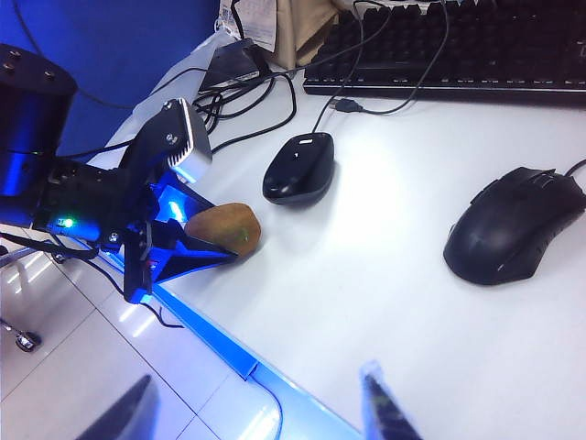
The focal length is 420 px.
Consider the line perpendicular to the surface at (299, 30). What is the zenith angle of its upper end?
88 deg.
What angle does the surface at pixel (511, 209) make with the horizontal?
2 deg.
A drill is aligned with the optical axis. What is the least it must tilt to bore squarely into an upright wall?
46 deg.
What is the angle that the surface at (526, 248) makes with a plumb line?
30 deg.
